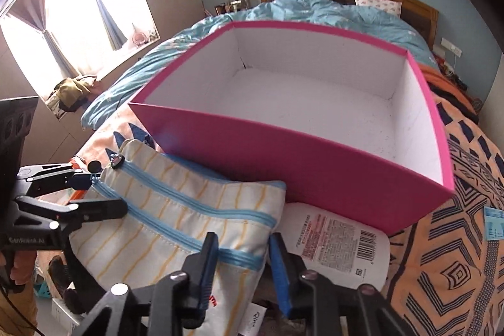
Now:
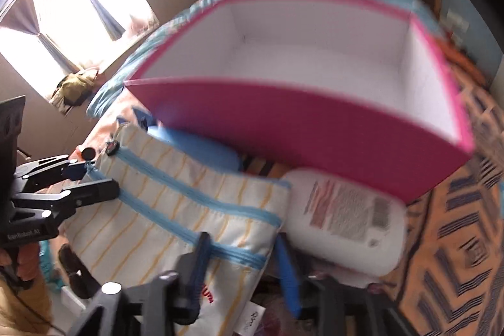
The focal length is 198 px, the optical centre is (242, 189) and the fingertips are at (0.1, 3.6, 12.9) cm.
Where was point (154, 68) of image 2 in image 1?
[156, 91]
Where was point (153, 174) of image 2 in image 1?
[157, 187]
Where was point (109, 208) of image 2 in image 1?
[114, 221]
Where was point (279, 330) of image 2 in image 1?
out of view
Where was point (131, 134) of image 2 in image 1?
[136, 149]
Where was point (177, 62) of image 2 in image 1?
[179, 86]
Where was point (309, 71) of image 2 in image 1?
[305, 104]
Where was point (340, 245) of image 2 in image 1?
[328, 273]
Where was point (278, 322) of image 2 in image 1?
out of view
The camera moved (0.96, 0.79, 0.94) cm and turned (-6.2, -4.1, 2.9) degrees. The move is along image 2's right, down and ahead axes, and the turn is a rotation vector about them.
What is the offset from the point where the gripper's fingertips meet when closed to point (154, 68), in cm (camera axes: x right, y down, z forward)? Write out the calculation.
Match in image 1: (156, 91)
Lens distortion: too large to triangulate
Depth by eye ≈ 19.4 cm
Right of the camera ≈ -11.0 cm
Down from the camera ≈ -15.0 cm
Offset = (right, down, depth) − fingertips = (-11.0, -15.0, 19.4) − (0.1, 3.6, 12.9) = (-11.1, -18.6, 6.5) cm
Would closing now pinch that exact spot? no
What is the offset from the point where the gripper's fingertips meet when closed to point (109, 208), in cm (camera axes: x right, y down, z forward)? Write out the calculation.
Match in image 1: (114, 221)
Lens distortion: too large to triangulate
Depth by eye ≈ 15.4 cm
Right of the camera ≈ -12.4 cm
Down from the camera ≈ 1.8 cm
Offset = (right, down, depth) − fingertips = (-12.4, 1.8, 15.4) − (0.1, 3.6, 12.9) = (-12.5, -1.8, 2.5) cm
Would closing now pinch that exact spot? no
